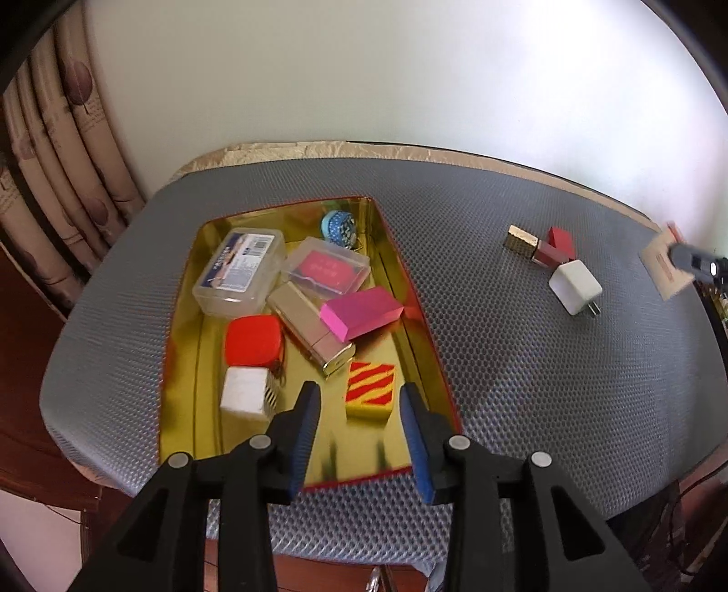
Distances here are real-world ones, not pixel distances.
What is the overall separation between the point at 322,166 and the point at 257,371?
1.119 ft

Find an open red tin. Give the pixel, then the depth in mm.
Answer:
(182, 319), 183 mm

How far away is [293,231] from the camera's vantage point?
262 mm

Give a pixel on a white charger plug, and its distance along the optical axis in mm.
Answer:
[576,287], 214 mm

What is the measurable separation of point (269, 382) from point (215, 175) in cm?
41.2

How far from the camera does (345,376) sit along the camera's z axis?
0.660ft

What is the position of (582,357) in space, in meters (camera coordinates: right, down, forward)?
(0.216, 0.043, 0.203)

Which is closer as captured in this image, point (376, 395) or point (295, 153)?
point (376, 395)

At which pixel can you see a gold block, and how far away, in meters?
(521, 242), 0.266 meters

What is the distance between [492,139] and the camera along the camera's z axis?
41.6cm

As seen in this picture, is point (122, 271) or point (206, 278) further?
point (122, 271)

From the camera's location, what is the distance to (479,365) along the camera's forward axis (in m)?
0.205

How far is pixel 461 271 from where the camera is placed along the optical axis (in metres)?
0.262

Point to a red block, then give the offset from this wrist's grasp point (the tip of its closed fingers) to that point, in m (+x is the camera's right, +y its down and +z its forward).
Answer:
(560, 242), offset (0.249, -0.122, 0.140)

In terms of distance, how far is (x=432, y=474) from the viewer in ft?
0.217

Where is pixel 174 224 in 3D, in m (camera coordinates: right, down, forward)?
(-0.264, -0.126, 0.322)

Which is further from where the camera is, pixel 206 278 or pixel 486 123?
pixel 486 123

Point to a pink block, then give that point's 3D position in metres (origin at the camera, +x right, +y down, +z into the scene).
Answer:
(362, 312), at (0.003, 0.000, 0.198)

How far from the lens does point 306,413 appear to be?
0.093 meters

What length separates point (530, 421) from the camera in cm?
17.6

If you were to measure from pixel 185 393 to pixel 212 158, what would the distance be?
476 mm

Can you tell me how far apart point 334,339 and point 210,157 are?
0.489m
